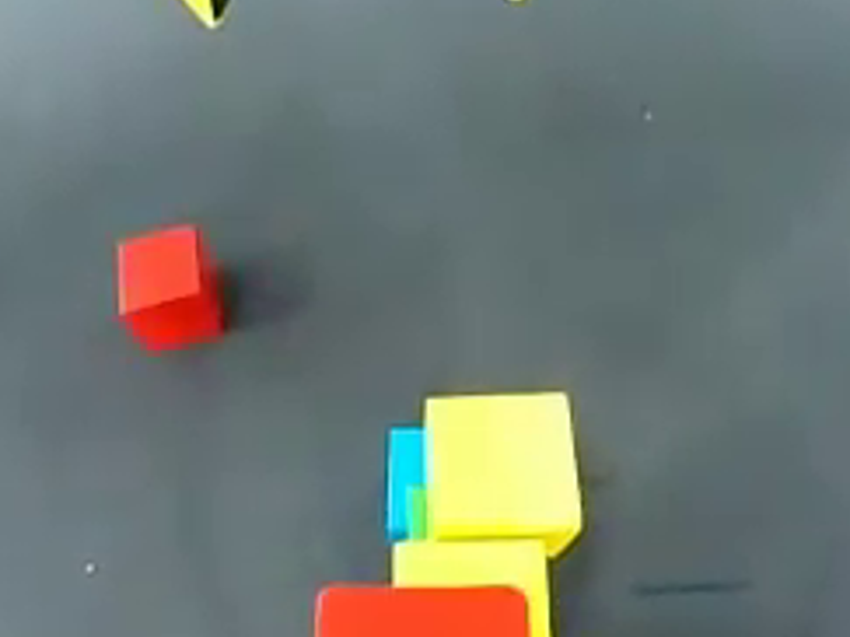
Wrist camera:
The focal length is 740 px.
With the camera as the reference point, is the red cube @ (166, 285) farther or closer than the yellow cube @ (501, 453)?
farther
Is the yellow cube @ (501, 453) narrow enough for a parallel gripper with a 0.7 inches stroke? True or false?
false
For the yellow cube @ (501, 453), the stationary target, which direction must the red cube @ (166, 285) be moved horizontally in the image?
right
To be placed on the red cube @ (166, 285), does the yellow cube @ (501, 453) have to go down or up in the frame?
up
